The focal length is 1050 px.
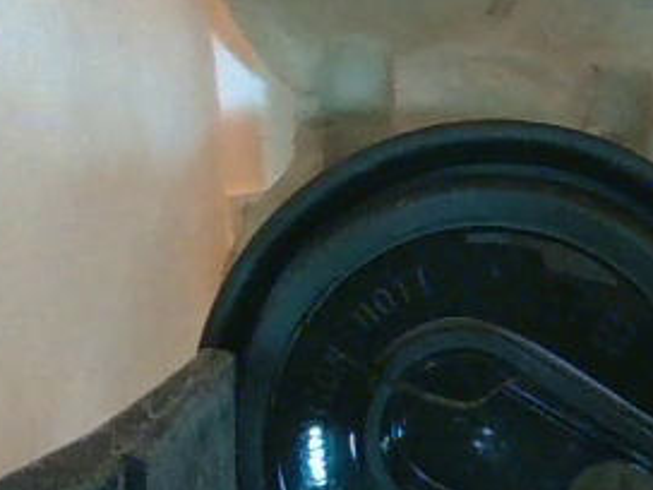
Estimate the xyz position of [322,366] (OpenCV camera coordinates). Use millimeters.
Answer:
(0, 16, 141)

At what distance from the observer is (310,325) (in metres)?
0.137

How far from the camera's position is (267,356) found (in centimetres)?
13.8

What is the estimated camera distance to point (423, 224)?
0.434ft

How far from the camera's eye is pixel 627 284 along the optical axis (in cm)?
13.3

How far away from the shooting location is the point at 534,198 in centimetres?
13.1

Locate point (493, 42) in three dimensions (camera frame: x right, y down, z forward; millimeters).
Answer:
(28, -34, 174)

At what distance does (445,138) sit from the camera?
137mm

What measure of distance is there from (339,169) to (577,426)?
4.7cm

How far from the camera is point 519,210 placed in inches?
5.17

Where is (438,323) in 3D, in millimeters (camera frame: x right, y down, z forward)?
(15, 10, 136)

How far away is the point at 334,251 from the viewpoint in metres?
0.134

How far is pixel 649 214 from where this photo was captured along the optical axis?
0.134m
